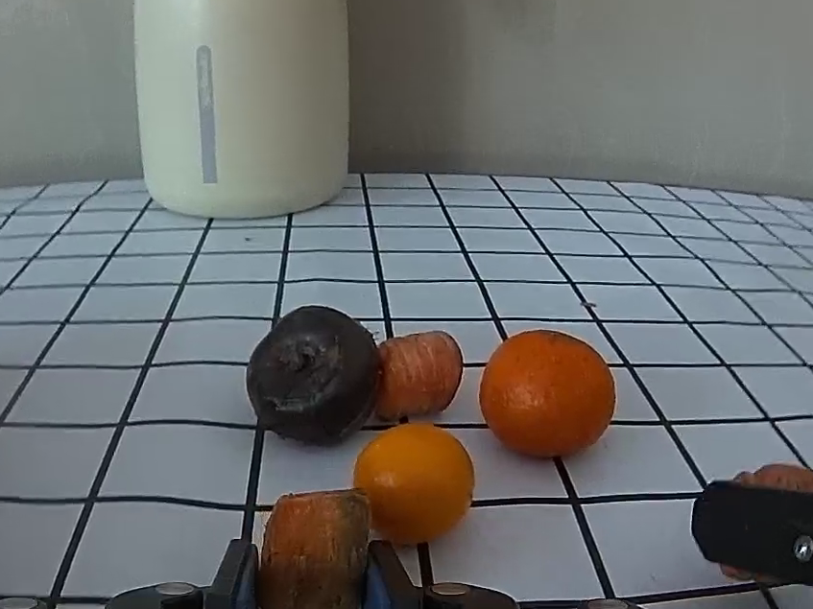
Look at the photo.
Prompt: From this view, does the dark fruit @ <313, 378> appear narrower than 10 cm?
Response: yes

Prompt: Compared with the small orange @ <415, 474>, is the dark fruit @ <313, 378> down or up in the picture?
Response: up

